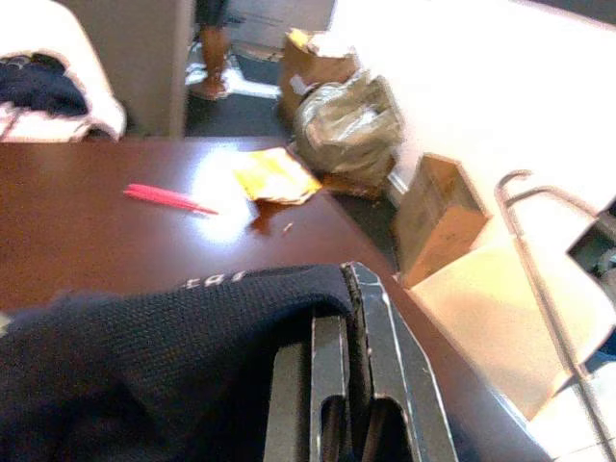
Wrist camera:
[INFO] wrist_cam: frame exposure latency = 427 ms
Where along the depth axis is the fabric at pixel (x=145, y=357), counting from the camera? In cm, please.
7.1 cm
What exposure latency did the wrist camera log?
The wrist camera logged an exposure latency of 427 ms.
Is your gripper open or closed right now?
Closed, or nearly so
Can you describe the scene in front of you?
I see a dark, glossy brown tabletop with a red pen-like item and a crumpled yellow-orange packet on it, and dark cloth in the foreground by my gripper. Beyond the table are cardboard boxes, a bulky plastic bag and a pale wall. A thin metal rod with a curved top stands on the right, and part of a person's leg shows in the background.
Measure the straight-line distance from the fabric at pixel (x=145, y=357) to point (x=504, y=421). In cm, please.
44.4 cm
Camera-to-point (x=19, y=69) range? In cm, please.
77.7 cm
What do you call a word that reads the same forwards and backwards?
A palindrome
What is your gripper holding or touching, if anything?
A piece of dark, textured cloth
